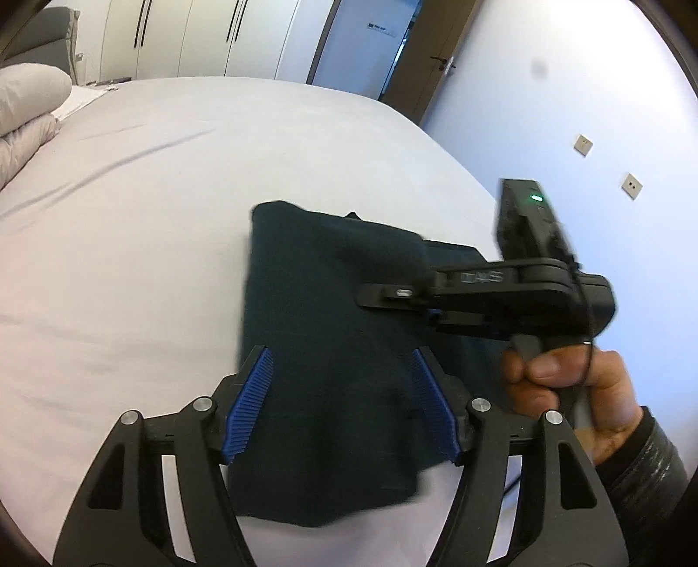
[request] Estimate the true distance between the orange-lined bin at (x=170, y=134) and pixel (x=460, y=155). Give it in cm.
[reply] No orange-lined bin in view, so I can't say.
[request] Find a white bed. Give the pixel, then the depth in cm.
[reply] (x=152, y=244), 23.0 centimeters
